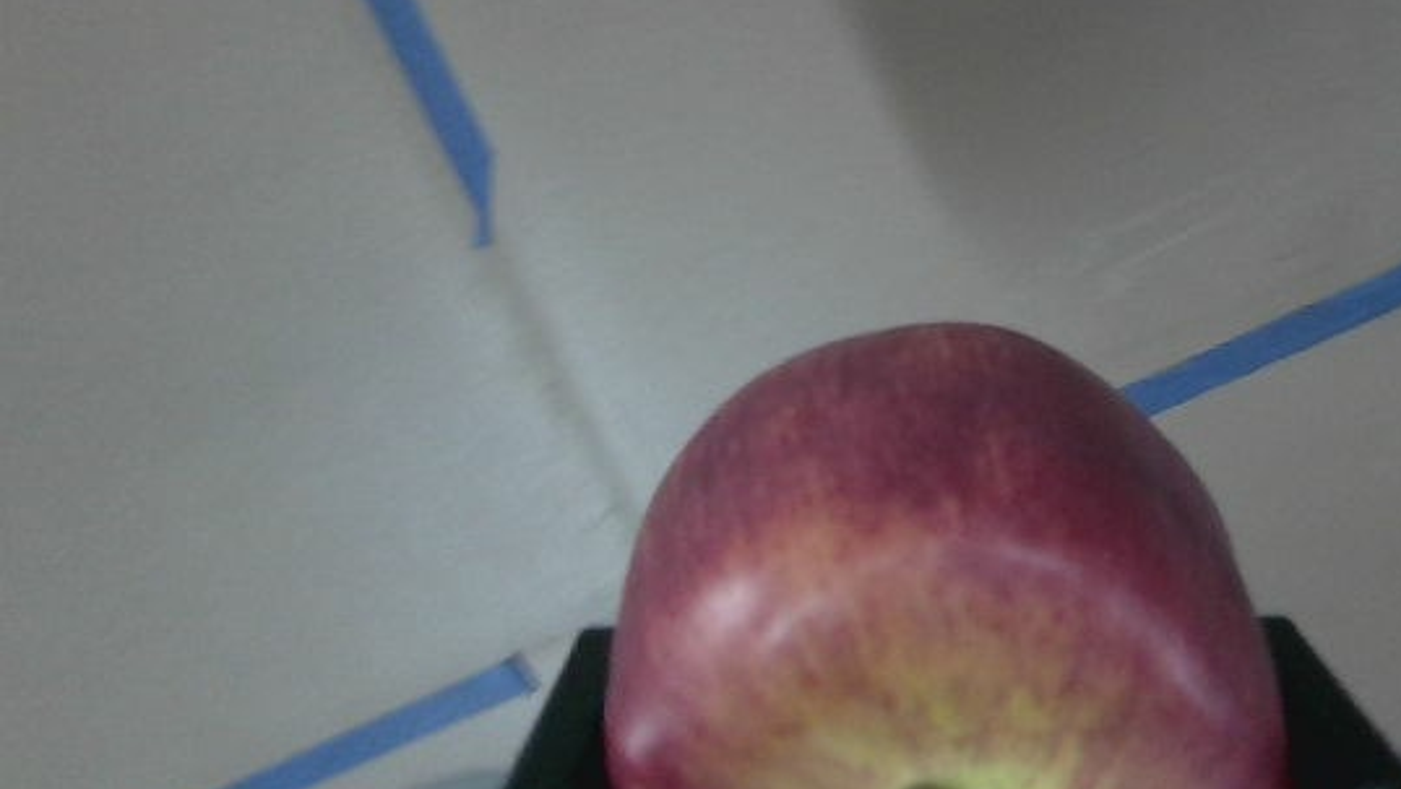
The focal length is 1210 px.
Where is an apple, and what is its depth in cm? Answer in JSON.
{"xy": [941, 621], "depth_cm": 12.3}
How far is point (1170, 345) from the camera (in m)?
0.282
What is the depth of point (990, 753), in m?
0.125
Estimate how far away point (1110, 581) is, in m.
0.124
